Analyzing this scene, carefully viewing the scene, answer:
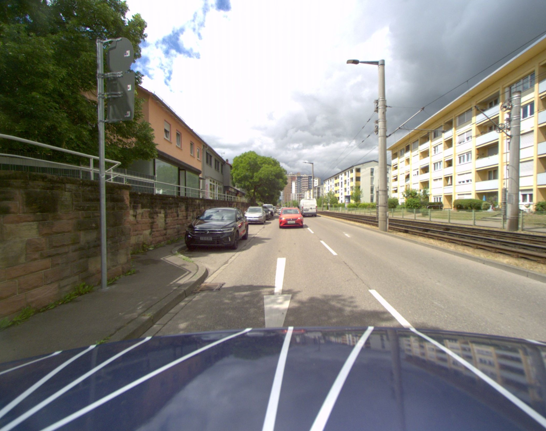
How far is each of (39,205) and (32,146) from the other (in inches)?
218

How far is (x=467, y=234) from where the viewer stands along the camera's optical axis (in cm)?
1241

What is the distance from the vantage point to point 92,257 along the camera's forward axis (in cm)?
434

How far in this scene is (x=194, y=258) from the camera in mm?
8169

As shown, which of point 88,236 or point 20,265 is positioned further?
point 88,236

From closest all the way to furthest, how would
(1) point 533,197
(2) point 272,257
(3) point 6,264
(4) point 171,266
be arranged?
(3) point 6,264 < (4) point 171,266 < (2) point 272,257 < (1) point 533,197

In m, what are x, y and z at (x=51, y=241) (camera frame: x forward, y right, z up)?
(3.59, -3.06, -0.36)

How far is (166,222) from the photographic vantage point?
9.35 metres

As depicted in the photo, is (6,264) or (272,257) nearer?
(6,264)

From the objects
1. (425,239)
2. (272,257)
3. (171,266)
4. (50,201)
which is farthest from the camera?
(425,239)

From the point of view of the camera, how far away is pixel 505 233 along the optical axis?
1256cm

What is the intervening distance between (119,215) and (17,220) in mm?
1767

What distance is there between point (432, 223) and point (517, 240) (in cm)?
939

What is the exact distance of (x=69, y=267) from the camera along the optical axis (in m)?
3.91

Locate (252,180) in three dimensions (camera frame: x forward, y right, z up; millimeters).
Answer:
(29547, -2366, 4314)

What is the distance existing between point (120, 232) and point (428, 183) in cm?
4636

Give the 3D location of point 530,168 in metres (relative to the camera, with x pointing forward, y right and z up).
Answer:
(19.62, 23.56, 4.31)

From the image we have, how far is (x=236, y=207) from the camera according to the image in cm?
2171

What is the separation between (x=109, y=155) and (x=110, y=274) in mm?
6702

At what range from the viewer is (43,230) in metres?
3.49

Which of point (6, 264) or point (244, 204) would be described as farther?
point (244, 204)

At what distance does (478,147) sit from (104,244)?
3553 cm

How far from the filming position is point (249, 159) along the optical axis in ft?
101
